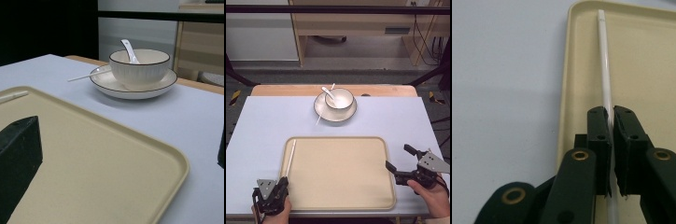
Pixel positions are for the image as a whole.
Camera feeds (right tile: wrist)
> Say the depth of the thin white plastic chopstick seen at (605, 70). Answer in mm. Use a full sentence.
As far as I can tell, the thin white plastic chopstick seen at (605, 70) is 148 millimetres from the camera.
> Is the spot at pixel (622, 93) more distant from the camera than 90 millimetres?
Yes
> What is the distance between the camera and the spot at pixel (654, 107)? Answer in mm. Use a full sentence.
The spot at pixel (654, 107) lies at roughly 139 millimetres from the camera.
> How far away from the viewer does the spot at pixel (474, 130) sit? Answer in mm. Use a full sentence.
Along the camera's viewing axis, the spot at pixel (474, 130) is 123 millimetres out.
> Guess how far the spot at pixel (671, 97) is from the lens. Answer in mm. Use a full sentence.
Measured from the camera, the spot at pixel (671, 97) is 147 millimetres away.
